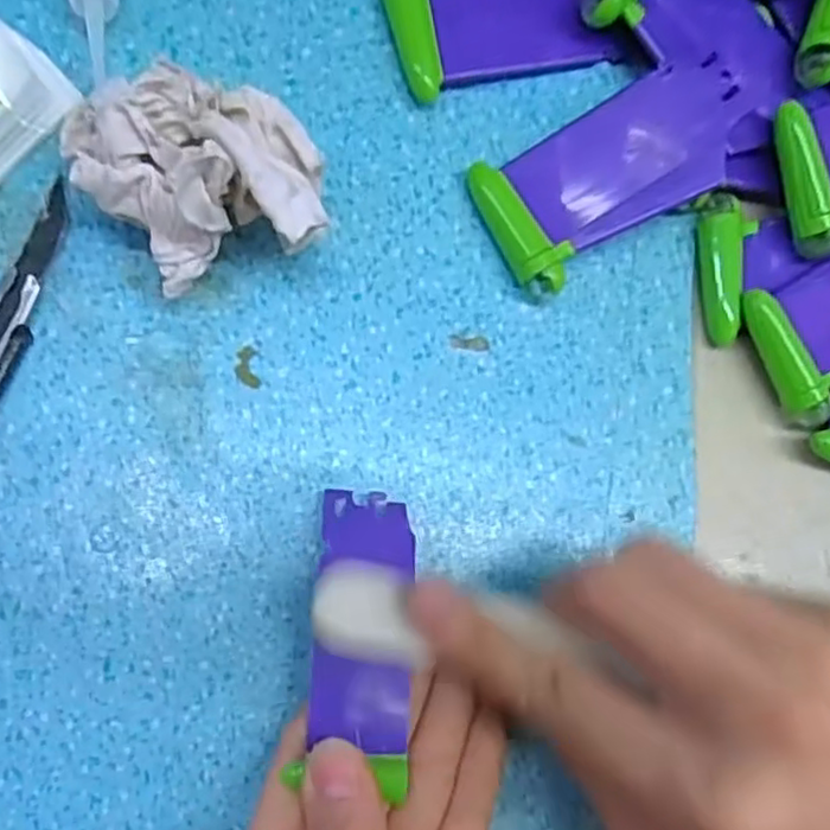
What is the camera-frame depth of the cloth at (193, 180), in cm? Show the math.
Edge pixels: (101, 211), (303, 125)
Real size across the view ≈ 5.8 cm
Size in the image = √((303 - 101)² + (211 - 125)²) = 220 px
Focal length ≈ 770 px
Depth = focal length · real size / size in the image = 770 · 5.8 / 220 = 20.3 cm
